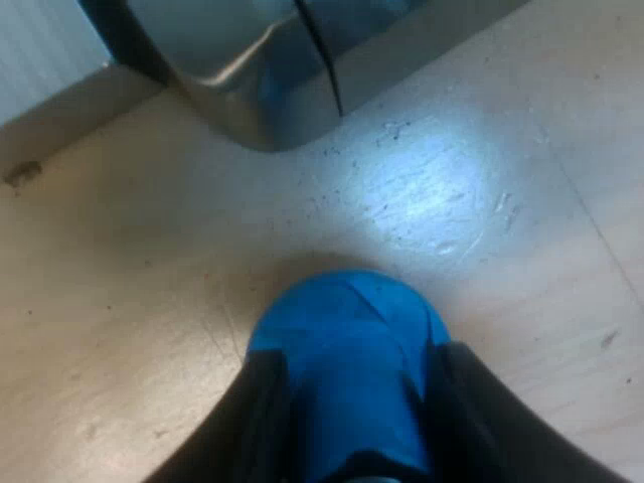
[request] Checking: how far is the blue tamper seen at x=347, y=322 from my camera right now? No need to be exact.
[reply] Looks like 13 centimeters.
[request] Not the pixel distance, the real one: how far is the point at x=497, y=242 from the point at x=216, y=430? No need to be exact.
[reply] Looks like 10 centimeters.
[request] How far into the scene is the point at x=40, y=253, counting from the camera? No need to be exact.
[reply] Approximately 15 centimeters.
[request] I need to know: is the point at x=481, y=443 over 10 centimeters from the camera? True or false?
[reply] false
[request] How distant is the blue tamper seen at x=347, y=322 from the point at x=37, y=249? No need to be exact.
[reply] Around 8 centimeters, point to point.
